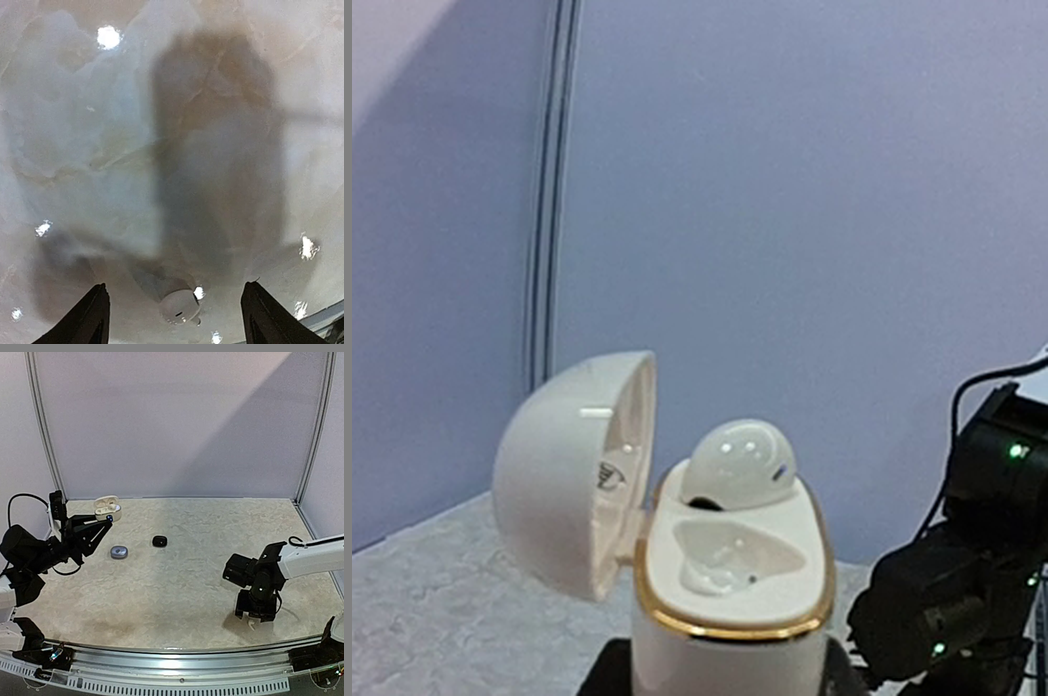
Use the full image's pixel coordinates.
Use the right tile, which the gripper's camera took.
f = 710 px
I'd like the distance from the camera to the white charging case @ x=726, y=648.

Its depth is about 2.8in.

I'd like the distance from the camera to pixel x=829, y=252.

Its depth is about 33.2in.

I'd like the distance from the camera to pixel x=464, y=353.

Its depth is about 35.0in.

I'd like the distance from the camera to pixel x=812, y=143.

Its depth is about 32.7in.

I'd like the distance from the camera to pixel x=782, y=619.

Its depth is about 2.9in.

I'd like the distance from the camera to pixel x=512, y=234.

Its depth is about 37.3in.

